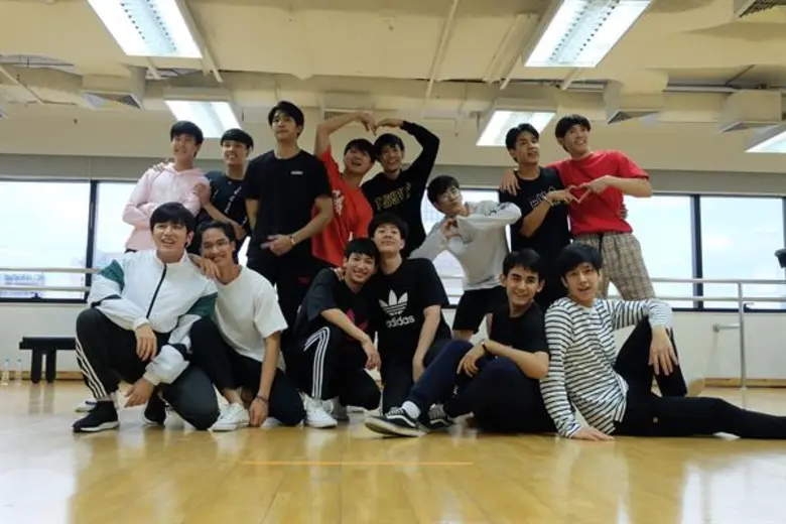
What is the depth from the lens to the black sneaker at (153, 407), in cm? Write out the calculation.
Edges: (155, 393), (155, 425)
Real span parallel to the image plane ≈ 15.5 cm
Span in pixels = 425 - 393 = 32 px
Focal length ≈ 760 px
Depth = focal length · real span / span in pixels = 760 · 15.5 / 32 = 368.1 cm
